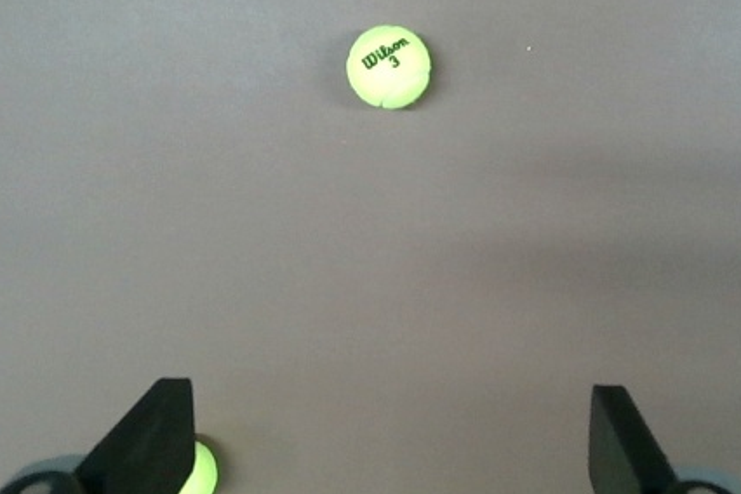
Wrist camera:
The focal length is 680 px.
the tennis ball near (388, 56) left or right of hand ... Left
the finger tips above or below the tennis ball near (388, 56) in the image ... Below
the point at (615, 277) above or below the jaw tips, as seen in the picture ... Above
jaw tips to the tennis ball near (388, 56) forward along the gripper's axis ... 38.4 centimeters
